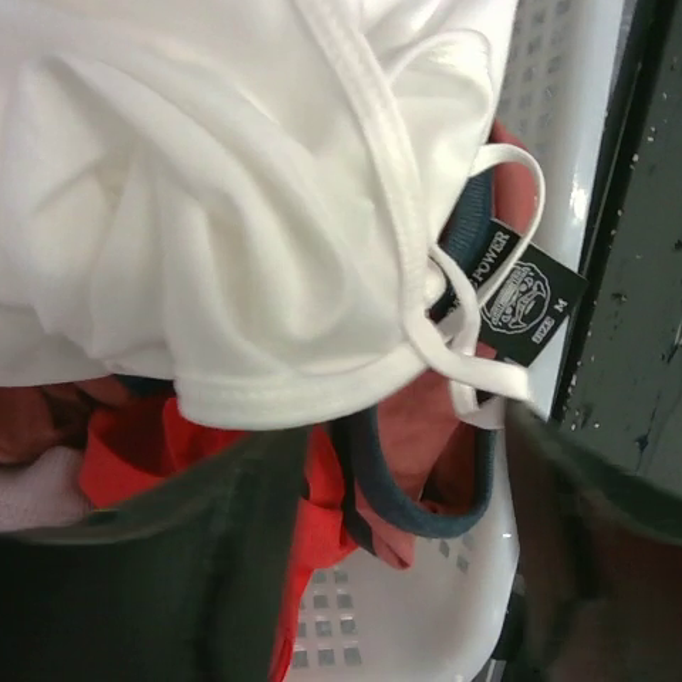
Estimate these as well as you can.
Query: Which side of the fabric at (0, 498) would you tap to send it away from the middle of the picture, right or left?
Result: right
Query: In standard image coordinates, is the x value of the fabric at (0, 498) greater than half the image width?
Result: no
